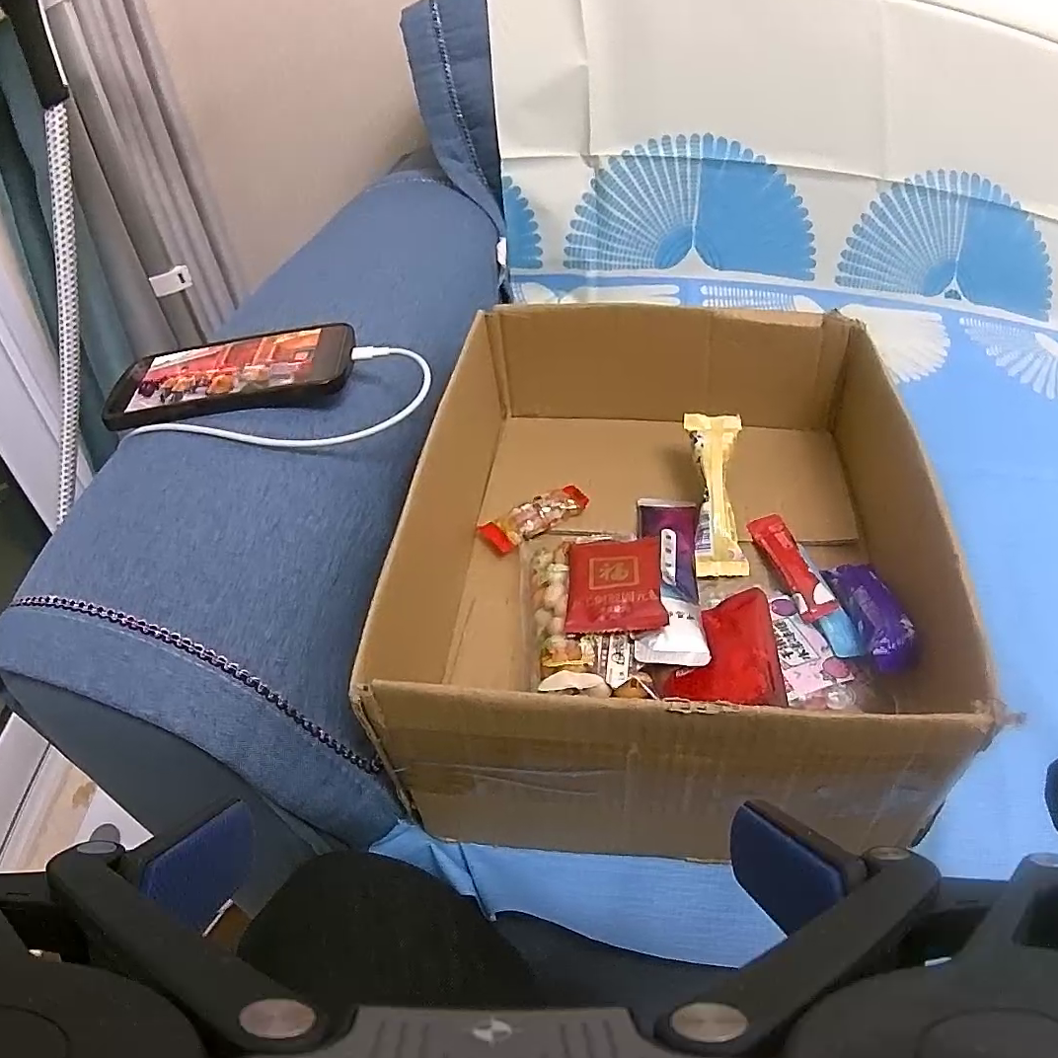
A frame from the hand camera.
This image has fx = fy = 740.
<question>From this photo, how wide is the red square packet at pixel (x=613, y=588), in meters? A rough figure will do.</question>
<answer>0.05 m.</answer>
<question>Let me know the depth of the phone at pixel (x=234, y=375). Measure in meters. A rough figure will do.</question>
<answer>0.40 m.</answer>
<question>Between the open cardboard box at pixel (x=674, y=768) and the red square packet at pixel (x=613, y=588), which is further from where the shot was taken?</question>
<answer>The red square packet.</answer>
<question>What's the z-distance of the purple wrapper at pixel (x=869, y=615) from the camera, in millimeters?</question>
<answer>365 mm.</answer>
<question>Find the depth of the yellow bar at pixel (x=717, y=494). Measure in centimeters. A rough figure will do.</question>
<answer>44 cm.</answer>
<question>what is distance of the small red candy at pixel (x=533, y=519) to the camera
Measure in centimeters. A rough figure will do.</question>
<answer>47 cm.</answer>
